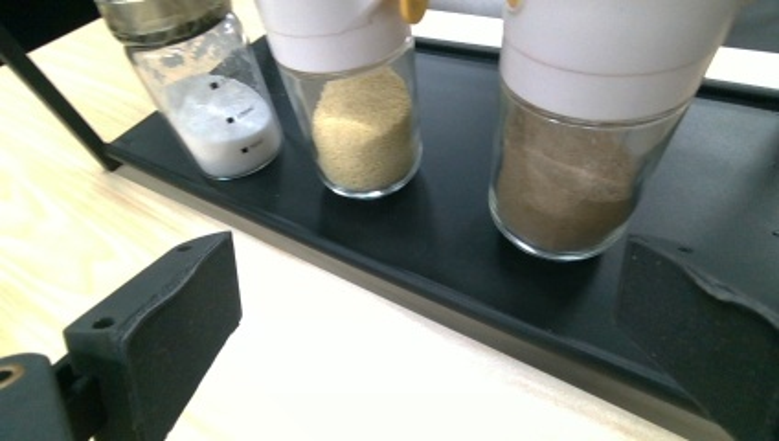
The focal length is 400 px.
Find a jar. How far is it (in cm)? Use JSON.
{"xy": [342, 41], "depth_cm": 14.7}
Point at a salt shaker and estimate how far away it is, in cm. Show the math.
Pixel: (182, 39)
Edge pixels: (153, 100), (247, 42)
Size in the image = sqrt((247 - 153)^2 + (100 - 42)^2) = 110 px
Physical size ≈ 5.4 cm
Depth = focal length * physical size / size in the image = 400 * 5.4 / 110 = 19.6 cm
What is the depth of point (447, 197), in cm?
20.2
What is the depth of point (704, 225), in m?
0.173
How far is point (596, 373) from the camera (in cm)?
14.6
